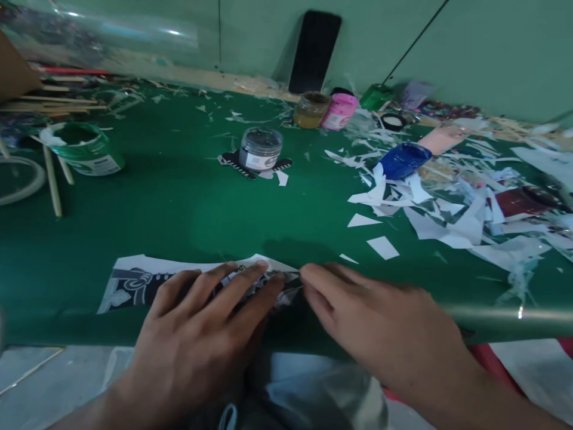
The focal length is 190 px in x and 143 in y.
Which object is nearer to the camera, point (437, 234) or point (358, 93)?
point (437, 234)

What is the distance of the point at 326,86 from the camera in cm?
50.2

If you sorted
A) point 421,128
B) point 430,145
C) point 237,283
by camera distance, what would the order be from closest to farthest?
point 237,283 < point 430,145 < point 421,128

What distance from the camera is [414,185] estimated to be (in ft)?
1.062

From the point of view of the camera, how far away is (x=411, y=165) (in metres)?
0.323

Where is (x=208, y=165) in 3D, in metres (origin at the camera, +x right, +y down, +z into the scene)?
(-0.109, -0.090, 0.256)

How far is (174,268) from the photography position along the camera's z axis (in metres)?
0.169

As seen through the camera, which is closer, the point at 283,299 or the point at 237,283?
the point at 237,283

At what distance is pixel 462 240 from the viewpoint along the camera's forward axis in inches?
11.19

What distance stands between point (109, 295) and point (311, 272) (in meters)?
0.174

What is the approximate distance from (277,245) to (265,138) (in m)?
0.185

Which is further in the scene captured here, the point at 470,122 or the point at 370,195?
the point at 470,122

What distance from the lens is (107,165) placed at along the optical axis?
0.194 metres

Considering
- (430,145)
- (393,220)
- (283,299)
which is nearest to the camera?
(283,299)

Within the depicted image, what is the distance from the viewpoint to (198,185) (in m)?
0.227

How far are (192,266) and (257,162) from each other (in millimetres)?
183

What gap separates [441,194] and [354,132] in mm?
210

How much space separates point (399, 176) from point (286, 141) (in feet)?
0.655

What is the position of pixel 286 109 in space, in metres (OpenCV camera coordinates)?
(-0.005, -0.277, 0.395)

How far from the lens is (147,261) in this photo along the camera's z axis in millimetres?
164

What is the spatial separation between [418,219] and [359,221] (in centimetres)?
9.3

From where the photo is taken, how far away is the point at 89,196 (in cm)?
17.6

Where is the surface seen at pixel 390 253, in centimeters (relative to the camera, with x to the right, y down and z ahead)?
(12.1, 6.2, 25.4)
